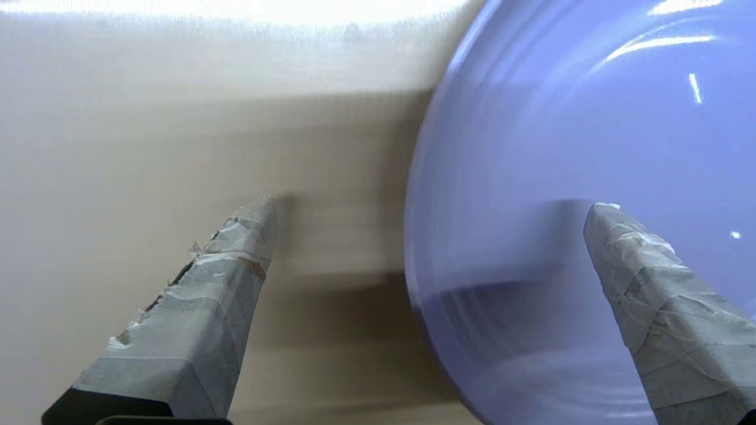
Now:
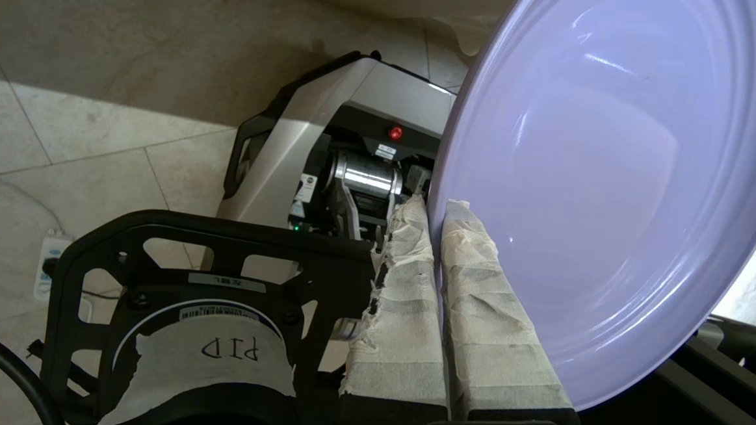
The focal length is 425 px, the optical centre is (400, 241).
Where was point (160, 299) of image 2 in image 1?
out of view
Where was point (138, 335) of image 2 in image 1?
out of view
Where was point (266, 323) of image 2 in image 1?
out of view
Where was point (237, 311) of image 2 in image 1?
out of view
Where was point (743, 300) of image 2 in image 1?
out of view
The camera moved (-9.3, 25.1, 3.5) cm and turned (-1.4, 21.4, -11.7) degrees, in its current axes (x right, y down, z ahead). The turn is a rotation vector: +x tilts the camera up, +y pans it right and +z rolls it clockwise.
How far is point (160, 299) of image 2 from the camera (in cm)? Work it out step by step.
Match in image 1: out of view, so can't triangulate
Depth ≈ 21.7 cm
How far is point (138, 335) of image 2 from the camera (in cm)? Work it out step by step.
Match in image 1: out of view, so can't triangulate
Depth ≈ 20.2 cm
